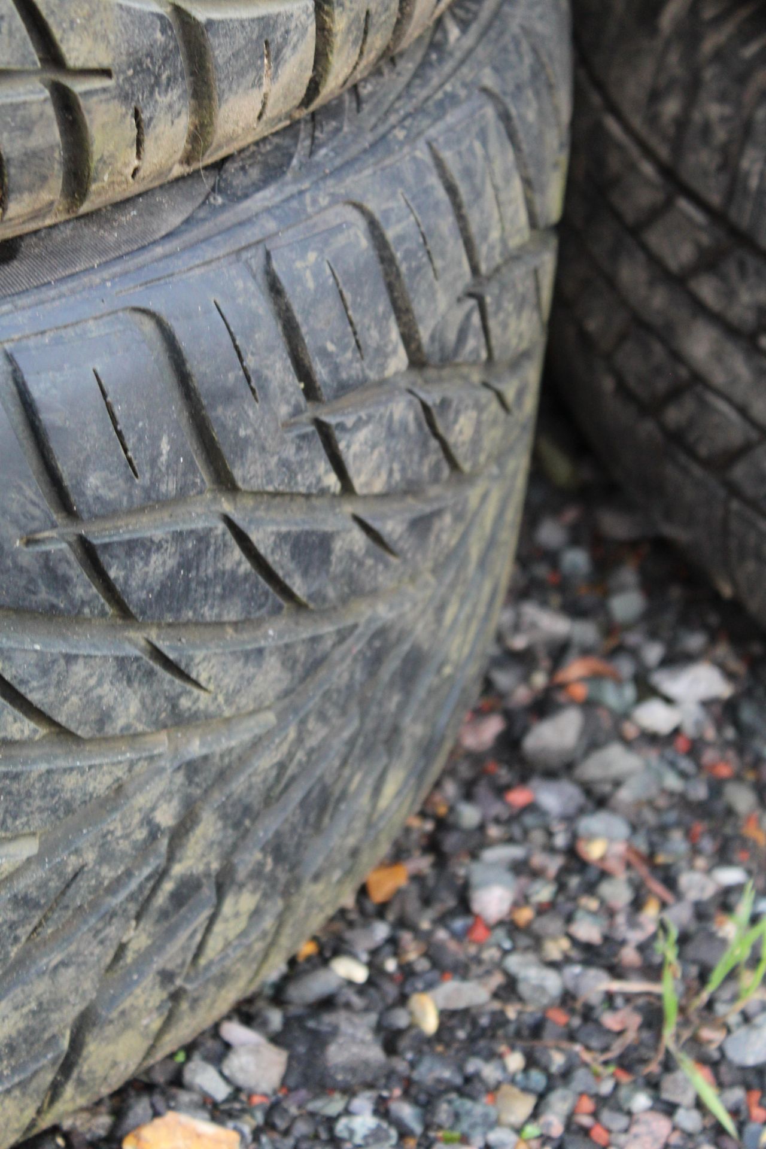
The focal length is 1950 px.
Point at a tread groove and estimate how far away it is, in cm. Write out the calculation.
Pixel: (116, 424)
Edges: (93, 368), (137, 478)
Apparent span = √((137 - 93)² + (478 - 368)²) = 118 px
True span ≈ 2.3 cm
Depth = focal length · true span / apparent span = 1950 · 2.3 / 118 = 38.0 cm
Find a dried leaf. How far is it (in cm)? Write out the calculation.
Pixel: (584, 670)
Edges: (553, 675), (618, 671)
Apparent span = √((618 - 553)² + (675 - 671)²) = 65 px
True span ≈ 2.0 cm
Depth = focal length · true span / apparent span = 1950 · 2.0 / 65 = 60.0 cm
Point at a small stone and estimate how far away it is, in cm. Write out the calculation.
Pixel: (692, 683)
Edges: (650, 680), (730, 685)
Apparent span = √((730 - 650)² + (685 - 680)²) = 80 px
True span ≈ 2.5 cm
Depth = focal length · true span / apparent span = 1950 · 2.5 / 80 = 60.9 cm
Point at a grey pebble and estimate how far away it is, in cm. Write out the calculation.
Pixel: (609, 764)
Edges: (574, 772), (641, 757)
Apparent span = √((641 - 574)² + (772 - 757)²) = 69 px
True span ≈ 2.0 cm
Depth = focal length · true span / apparent span = 1950 · 2.0 / 69 = 56.5 cm
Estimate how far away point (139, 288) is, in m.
0.392
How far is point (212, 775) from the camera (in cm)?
42.2
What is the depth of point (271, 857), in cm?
44.7
